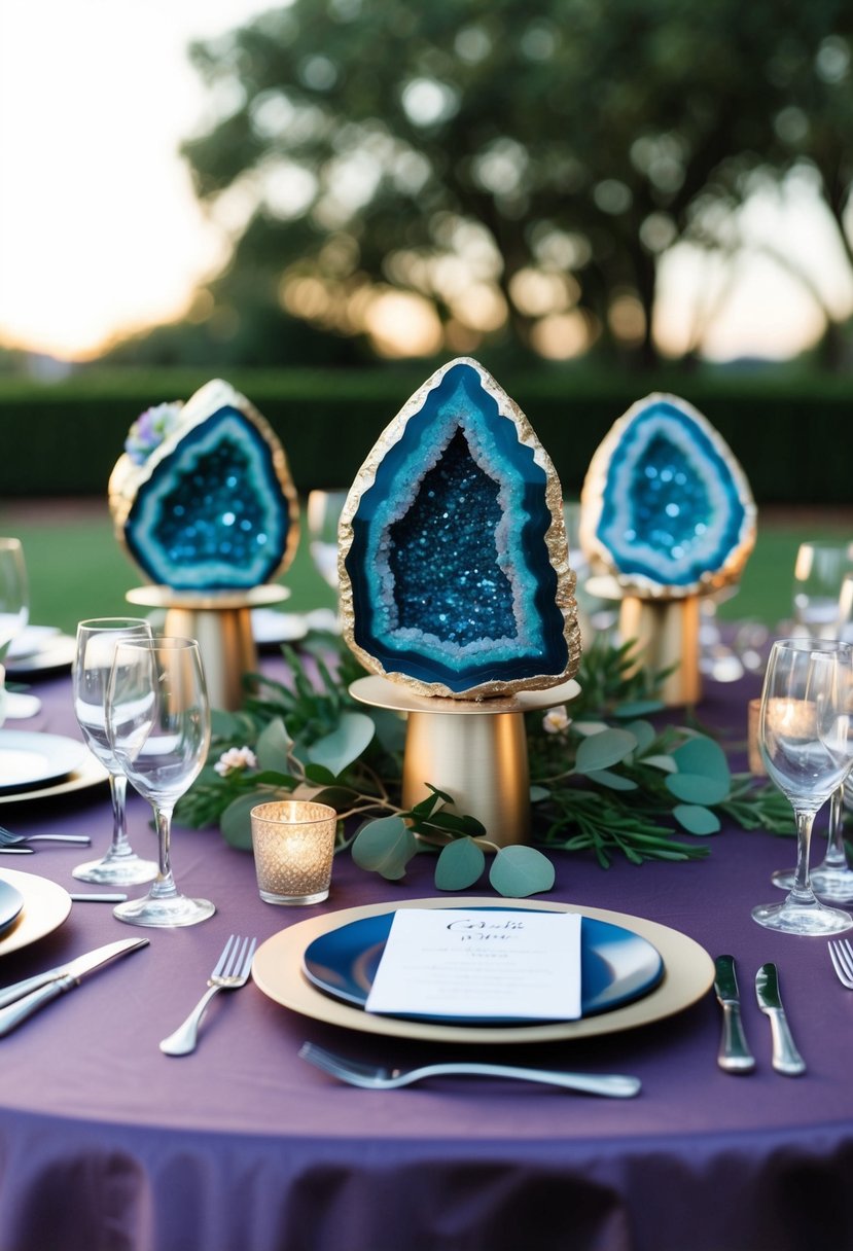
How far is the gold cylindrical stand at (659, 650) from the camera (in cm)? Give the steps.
Edges: (666, 599), (666, 706)
True size ≈ 19.8 cm
Size in pixels = 706 - 599 = 107 px
Focal length ≈ 1350 px
Depth = focal length * true size / size in pixels = 1350 * 19.8 / 107 = 249.8 cm
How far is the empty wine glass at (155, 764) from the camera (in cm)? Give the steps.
Edges: (155, 637), (164, 929)
True size ≈ 30.2 cm
Size in pixels = sqrt((164 - 155)^2 + (929 - 637)^2) = 292 px
Depth = focal length * true size / size in pixels = 1350 * 30.2 / 292 = 139.6 cm
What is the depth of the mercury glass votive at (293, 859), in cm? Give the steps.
Edges: (293, 799), (293, 906)
True size ≈ 11.4 cm
Size in pixels = 906 - 799 = 107 px
Depth = focal length * true size / size in pixels = 1350 * 11.4 / 107 = 143.8 cm
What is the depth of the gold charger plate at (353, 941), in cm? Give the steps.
Edges: (250, 970), (713, 970)
True size ≈ 39.7 cm
Size in pixels = 713 - 250 = 463 px
Depth = focal length * true size / size in pixels = 1350 * 39.7 / 463 = 115.8 cm
